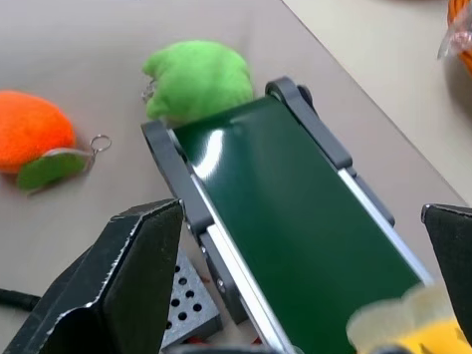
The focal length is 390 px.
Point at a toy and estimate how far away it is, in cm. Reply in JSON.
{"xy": [200, 77], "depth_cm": 31.9}
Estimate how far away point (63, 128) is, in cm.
30.3
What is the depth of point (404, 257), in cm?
22.6
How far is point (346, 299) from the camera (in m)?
0.211
